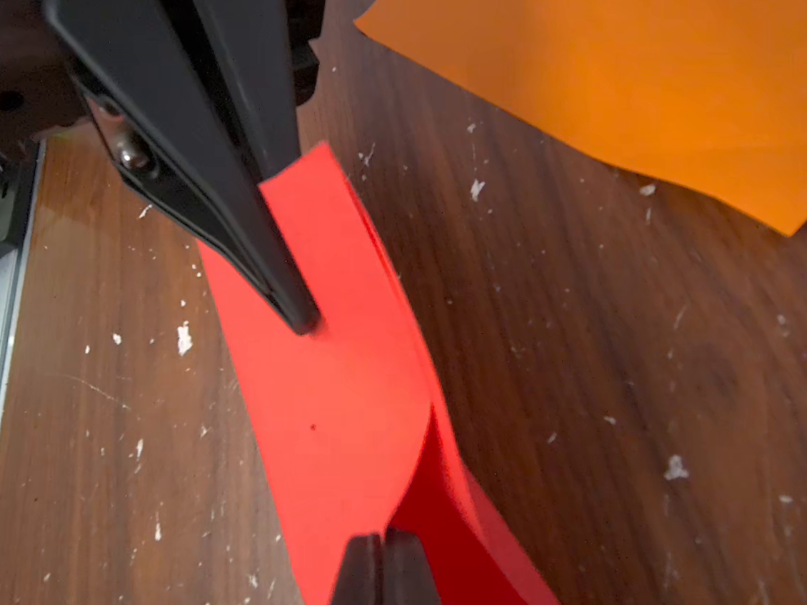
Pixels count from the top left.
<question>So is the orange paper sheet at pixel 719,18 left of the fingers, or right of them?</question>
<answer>right</answer>
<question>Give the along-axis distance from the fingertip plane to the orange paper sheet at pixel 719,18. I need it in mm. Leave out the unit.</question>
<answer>105</answer>
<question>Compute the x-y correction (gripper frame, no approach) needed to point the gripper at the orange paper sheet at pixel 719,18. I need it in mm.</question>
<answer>right by 109, then up by 92</answer>
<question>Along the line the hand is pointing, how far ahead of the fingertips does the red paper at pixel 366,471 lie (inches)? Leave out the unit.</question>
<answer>0.5</answer>
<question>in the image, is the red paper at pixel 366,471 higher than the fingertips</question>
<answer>yes</answer>
